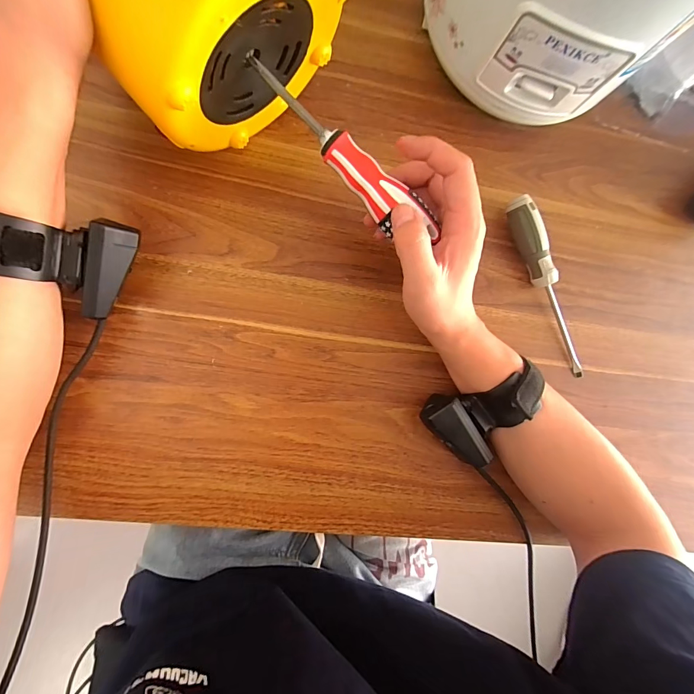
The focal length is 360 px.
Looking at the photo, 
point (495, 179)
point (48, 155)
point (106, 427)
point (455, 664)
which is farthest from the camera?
point (495, 179)

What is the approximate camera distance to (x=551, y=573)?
33.2 centimetres

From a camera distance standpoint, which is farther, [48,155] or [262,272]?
[262,272]

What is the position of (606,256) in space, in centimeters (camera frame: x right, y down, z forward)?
(27.3, -9.6, 37.9)

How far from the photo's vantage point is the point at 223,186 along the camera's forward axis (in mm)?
315

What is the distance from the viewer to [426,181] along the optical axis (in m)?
0.279

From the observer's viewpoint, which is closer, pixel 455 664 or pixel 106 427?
pixel 455 664

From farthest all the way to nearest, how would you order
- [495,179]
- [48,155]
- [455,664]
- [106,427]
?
1. [495,179]
2. [106,427]
3. [455,664]
4. [48,155]

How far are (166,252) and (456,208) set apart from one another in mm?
238

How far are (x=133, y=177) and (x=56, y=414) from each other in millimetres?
202

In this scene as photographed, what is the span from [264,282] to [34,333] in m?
0.163

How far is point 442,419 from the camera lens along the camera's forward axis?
0.297m

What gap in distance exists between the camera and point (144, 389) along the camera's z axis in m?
0.300

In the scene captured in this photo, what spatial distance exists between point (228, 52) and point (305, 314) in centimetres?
18.6

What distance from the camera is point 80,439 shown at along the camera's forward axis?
29.3cm

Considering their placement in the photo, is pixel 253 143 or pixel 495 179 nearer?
pixel 253 143

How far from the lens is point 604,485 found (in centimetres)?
28.2

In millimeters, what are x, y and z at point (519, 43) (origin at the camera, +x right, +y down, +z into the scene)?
(129, -226, 268)

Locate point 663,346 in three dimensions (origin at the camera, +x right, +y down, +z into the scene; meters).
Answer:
(0.338, 0.000, 0.384)

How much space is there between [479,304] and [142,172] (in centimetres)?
32.4

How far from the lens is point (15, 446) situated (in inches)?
9.47

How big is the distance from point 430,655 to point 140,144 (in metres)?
0.465

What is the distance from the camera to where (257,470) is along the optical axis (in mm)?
311
